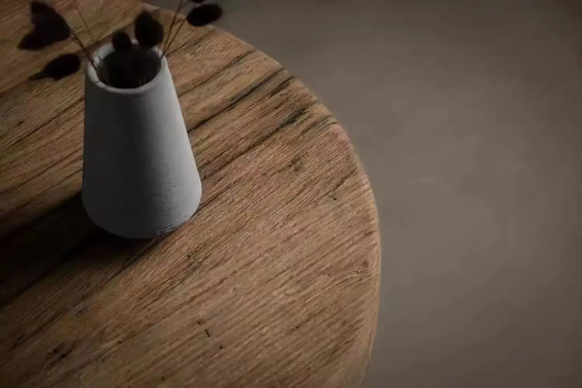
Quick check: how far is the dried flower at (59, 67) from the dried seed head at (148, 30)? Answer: 0.13 m
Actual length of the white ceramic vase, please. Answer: 0.20 m
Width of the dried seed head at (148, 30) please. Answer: 0.03 m
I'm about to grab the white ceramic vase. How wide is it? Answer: 0.11 m
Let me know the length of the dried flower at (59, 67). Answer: 0.06 m
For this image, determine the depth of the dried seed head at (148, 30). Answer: 0.88 m
